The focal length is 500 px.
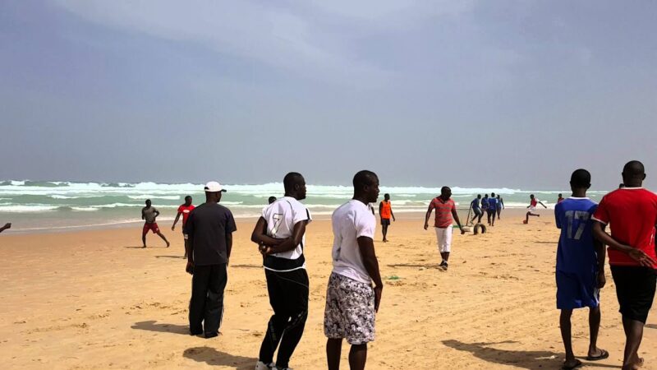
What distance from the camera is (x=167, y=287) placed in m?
9.50

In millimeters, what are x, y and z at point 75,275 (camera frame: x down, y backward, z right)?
(1988, -11023, -5600)

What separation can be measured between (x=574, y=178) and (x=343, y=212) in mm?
2624

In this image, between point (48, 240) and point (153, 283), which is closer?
point (153, 283)

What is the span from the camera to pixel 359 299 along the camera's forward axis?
12.9 ft

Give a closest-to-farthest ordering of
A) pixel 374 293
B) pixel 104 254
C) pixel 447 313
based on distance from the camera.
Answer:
pixel 374 293
pixel 447 313
pixel 104 254

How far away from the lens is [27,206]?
1377 inches

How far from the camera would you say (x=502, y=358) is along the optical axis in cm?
531

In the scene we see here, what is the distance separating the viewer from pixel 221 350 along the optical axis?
5.66 meters

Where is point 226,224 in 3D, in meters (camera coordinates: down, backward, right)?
(0.50, -6.27, -1.28)

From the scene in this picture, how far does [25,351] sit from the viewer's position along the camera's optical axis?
5645 mm

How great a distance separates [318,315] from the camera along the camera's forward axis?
23.7 feet

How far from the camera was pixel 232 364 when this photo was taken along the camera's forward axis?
523 cm

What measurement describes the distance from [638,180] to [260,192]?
6864 cm

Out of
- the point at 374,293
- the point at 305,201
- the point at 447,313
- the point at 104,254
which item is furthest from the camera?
the point at 305,201

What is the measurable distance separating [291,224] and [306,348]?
6.00ft

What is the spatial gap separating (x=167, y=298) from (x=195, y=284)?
273cm

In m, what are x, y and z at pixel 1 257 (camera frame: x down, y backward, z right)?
(1.97, -13.53, -8.88)

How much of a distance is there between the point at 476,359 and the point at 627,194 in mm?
2238

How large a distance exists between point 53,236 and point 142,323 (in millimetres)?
13963

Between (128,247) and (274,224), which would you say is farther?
(128,247)

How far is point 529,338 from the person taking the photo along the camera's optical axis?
6008mm
